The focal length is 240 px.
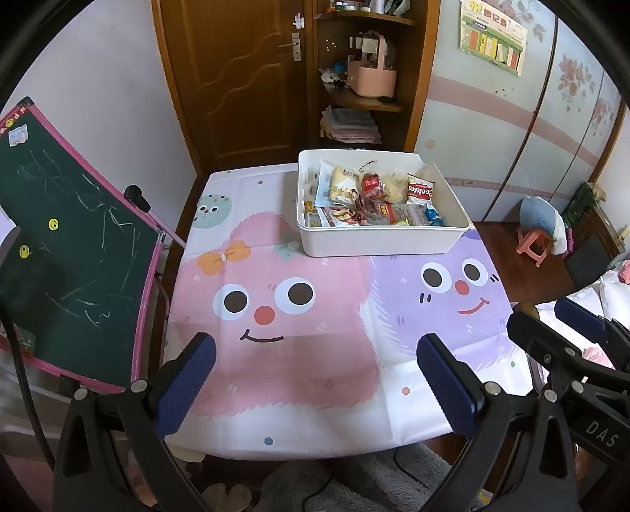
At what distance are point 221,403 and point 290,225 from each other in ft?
1.172

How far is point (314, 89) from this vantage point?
1.179 meters

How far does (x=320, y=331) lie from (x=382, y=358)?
0.349 ft

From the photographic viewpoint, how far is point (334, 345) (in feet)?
1.166

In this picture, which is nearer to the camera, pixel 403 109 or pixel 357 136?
pixel 403 109

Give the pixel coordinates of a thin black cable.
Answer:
(24, 378)

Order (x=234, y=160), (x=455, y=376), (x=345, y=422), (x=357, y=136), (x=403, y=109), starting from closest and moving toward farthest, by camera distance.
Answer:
(x=455, y=376) < (x=345, y=422) < (x=403, y=109) < (x=357, y=136) < (x=234, y=160)

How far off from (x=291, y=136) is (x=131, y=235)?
4.233 ft

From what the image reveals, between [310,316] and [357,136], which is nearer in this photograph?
[310,316]

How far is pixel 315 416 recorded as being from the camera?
0.297m

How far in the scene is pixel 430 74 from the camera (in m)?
0.620

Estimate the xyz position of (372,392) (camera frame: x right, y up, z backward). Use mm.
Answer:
(86, -183, -313)

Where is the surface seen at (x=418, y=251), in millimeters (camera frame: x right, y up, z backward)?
(200, 30, -433)

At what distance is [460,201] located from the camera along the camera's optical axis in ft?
4.085

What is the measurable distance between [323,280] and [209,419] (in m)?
0.300

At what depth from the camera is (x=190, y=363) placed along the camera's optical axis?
0.085 m

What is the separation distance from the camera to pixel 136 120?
77.7cm

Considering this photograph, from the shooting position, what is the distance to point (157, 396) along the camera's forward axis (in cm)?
6.2
